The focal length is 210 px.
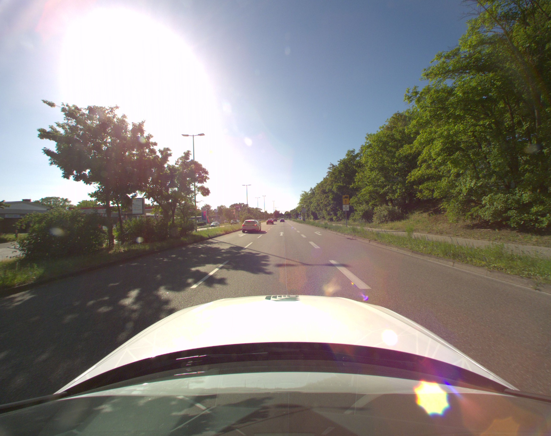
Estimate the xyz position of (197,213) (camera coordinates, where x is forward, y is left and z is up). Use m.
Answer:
(18.58, 7.39, 0.27)

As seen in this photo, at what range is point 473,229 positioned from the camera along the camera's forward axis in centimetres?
1146

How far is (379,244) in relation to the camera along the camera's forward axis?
1108 centimetres

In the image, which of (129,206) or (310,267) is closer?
(310,267)

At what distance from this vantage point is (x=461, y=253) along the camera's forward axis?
6681 millimetres

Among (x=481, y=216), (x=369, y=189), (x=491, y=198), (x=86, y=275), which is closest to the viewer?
(x=86, y=275)

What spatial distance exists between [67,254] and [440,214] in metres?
22.5

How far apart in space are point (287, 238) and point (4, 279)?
13.4m

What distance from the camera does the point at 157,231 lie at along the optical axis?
40.3ft

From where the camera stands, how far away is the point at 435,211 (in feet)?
57.7

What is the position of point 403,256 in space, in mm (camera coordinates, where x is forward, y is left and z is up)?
(7856, -4734, -1496)

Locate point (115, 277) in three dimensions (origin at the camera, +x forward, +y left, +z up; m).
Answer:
(5.81, 4.61, -1.70)

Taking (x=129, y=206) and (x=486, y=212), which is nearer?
(x=486, y=212)

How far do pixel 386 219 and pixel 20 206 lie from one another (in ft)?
253

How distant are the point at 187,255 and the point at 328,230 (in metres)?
17.3

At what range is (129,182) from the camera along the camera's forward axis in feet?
38.1

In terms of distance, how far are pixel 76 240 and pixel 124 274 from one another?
3592mm

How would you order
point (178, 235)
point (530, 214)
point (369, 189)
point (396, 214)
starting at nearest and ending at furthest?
point (530, 214) < point (178, 235) < point (396, 214) < point (369, 189)

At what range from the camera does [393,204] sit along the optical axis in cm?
2233

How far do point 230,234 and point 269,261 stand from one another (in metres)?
14.5

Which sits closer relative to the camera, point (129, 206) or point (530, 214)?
point (530, 214)

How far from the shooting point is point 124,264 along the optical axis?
7.59 metres

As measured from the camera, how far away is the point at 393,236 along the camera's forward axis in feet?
38.4
